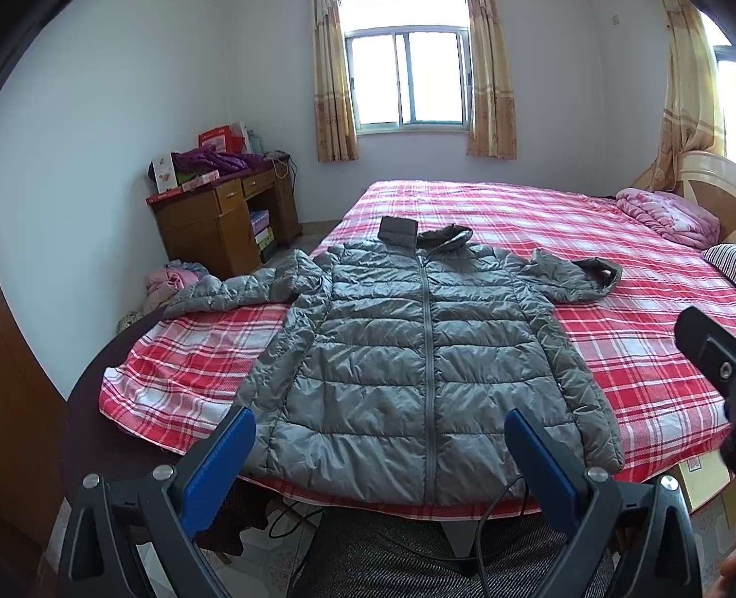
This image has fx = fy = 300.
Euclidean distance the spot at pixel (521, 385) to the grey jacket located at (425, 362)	124 mm
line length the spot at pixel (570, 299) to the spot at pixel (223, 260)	1761 mm
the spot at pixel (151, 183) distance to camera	1442 mm
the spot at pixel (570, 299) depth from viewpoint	458 mm
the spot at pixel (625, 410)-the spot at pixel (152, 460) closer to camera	the spot at pixel (625, 410)
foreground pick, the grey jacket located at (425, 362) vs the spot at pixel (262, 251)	the grey jacket located at (425, 362)
